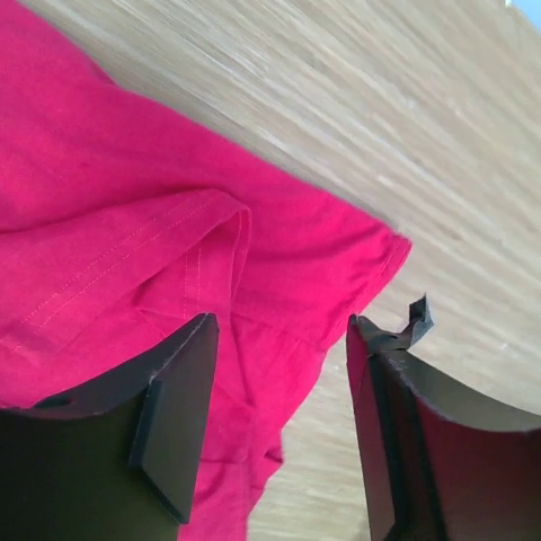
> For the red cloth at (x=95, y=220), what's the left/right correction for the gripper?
left: 3.5 inches
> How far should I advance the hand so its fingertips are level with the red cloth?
2.7 inches
